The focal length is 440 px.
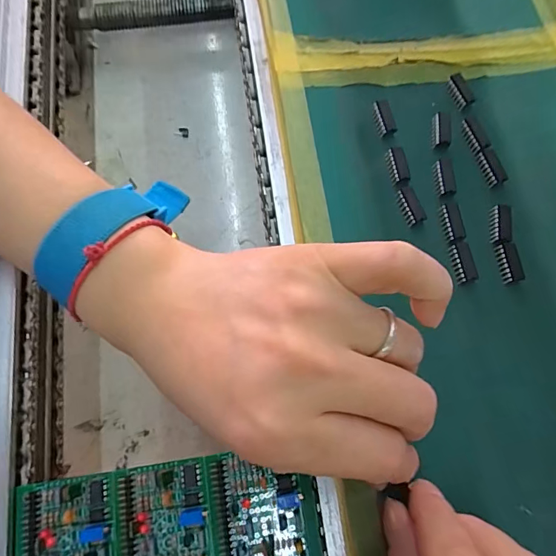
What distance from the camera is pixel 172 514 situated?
18.9 centimetres

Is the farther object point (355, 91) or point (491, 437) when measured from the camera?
point (355, 91)

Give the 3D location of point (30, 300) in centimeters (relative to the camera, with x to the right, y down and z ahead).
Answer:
(-12.3, 1.1, 21.9)

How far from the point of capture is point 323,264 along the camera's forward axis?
0.467 feet

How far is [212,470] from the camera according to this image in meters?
0.193

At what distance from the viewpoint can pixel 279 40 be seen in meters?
0.243

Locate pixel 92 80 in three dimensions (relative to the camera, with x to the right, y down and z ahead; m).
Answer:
(-0.160, -0.170, 0.379)

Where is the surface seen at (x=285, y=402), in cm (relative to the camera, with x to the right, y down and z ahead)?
(0.2, 3.5, 12.4)

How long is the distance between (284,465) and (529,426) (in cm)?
13.5

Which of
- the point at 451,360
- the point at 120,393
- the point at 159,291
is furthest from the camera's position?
the point at 120,393

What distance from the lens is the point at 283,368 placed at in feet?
0.411

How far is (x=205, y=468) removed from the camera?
19.4 cm

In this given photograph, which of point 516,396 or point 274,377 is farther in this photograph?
point 516,396

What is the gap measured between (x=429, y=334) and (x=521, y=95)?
15.0 cm

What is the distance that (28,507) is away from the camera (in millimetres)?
189

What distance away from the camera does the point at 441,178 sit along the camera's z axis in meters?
0.227

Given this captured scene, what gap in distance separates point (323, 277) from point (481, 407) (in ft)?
0.396

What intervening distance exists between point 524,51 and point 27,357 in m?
0.317

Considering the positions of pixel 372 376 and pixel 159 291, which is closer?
pixel 372 376

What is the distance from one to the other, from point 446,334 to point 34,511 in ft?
0.662

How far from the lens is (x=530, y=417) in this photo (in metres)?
0.201

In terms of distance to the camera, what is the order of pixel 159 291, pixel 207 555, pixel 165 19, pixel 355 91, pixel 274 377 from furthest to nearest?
pixel 165 19, pixel 355 91, pixel 207 555, pixel 159 291, pixel 274 377

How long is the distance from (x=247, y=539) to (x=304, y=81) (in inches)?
8.88
